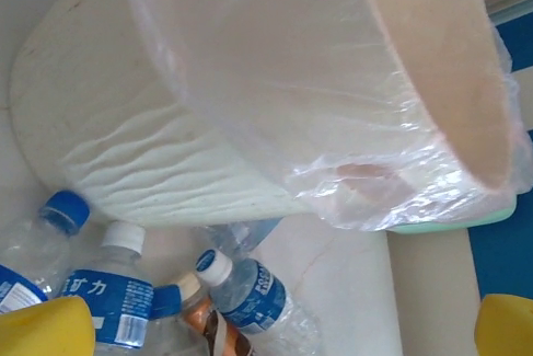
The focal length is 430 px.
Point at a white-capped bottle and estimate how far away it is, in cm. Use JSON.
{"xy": [250, 296], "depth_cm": 40.3}
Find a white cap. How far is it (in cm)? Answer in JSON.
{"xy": [124, 234], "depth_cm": 33.2}
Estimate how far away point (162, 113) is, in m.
0.219
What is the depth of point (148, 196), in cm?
28.3
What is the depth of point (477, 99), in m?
0.325
